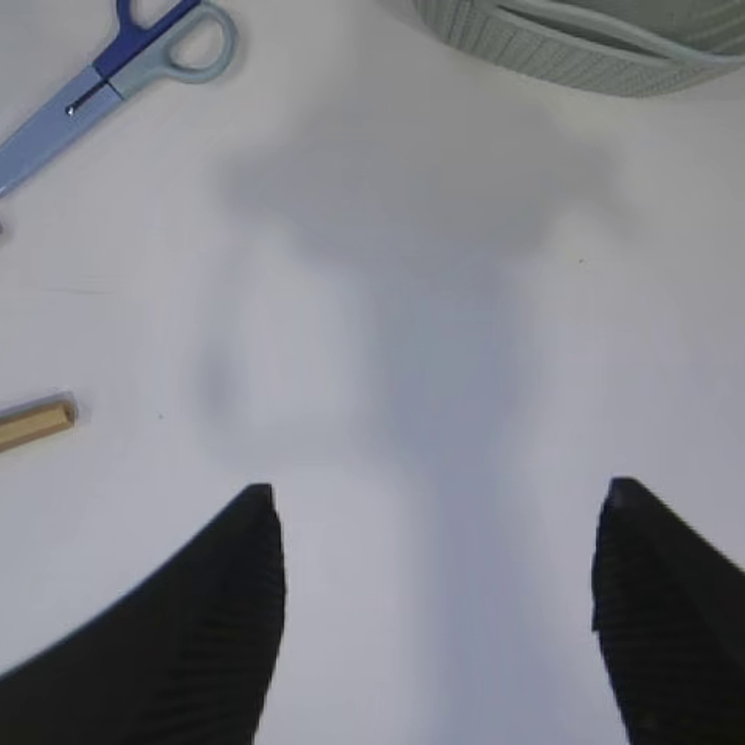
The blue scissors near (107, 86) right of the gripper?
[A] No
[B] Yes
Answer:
[A]
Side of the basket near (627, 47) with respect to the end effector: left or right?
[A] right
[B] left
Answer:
[A]
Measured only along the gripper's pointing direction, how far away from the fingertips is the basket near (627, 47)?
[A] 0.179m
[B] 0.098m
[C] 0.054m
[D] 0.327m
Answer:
[A]
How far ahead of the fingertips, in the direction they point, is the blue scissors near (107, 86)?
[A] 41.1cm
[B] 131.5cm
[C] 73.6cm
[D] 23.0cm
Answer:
[D]
